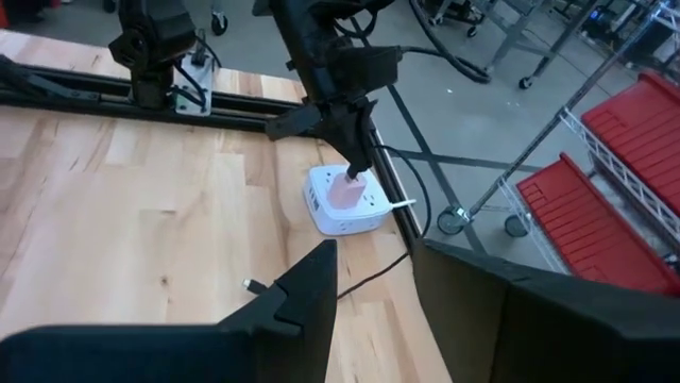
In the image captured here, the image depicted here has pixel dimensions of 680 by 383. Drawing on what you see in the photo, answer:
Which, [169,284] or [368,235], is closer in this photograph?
[169,284]

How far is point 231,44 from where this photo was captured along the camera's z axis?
2235mm

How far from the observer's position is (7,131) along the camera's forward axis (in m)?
0.430

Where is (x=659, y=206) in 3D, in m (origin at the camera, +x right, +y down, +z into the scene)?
(0.821, 0.034, 0.880)

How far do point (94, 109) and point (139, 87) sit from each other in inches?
3.01

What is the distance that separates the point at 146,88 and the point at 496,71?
3.696m

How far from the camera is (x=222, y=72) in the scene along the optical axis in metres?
0.656

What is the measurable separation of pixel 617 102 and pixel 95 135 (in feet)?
4.420

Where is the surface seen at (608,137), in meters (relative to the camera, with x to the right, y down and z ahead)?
(0.808, -0.169, 1.031)

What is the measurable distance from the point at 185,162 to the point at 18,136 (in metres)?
0.195

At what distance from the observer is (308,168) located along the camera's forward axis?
1.843 feet

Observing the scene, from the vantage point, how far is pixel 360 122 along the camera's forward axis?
406mm

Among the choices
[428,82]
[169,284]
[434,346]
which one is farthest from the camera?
[428,82]

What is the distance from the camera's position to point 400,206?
0.545 m

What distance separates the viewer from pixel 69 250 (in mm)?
360

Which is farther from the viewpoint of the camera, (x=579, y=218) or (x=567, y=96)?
(x=567, y=96)

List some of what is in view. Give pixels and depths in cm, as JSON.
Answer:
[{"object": "white charging hub", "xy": [342, 207], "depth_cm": 46.4}]

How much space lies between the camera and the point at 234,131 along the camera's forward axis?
56.3cm
